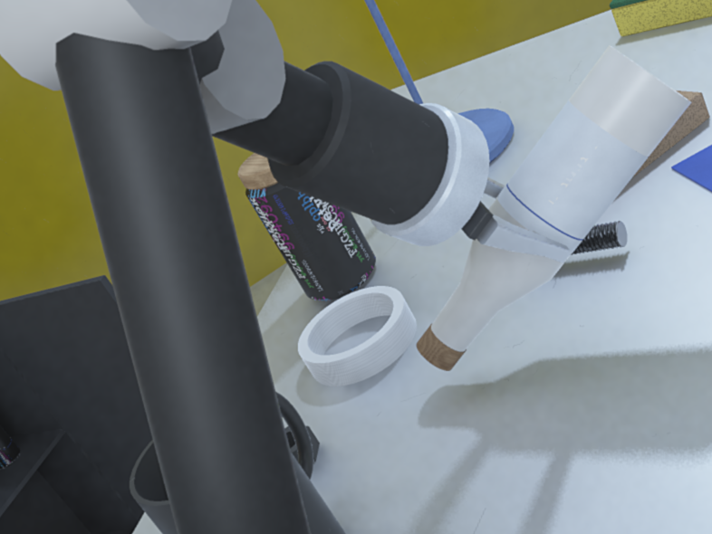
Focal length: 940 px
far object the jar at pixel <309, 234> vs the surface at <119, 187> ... the jar at pixel <309, 234>
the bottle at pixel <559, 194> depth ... 22.5 inches
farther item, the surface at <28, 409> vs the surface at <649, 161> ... the surface at <28, 409>
